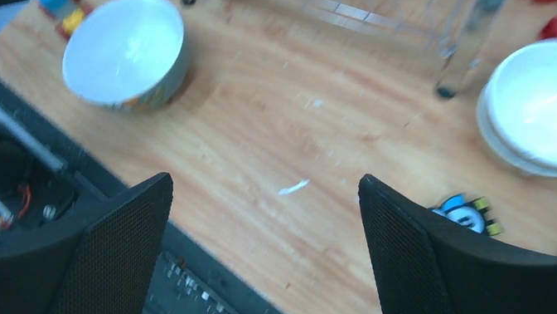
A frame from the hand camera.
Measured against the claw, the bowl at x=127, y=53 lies left.
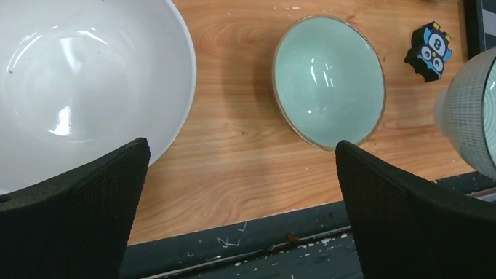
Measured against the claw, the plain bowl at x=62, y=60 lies left.
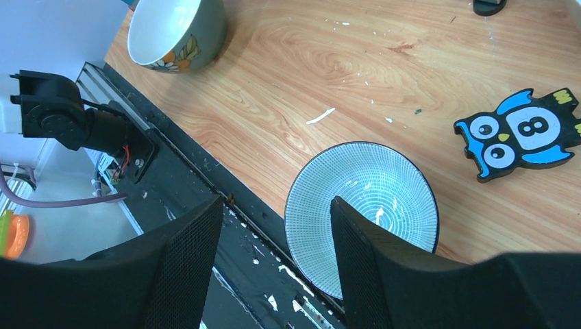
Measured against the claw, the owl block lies right.
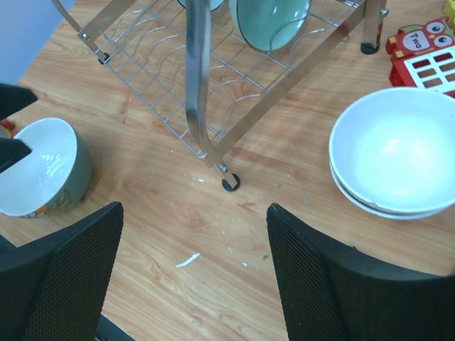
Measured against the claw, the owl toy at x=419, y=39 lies right.
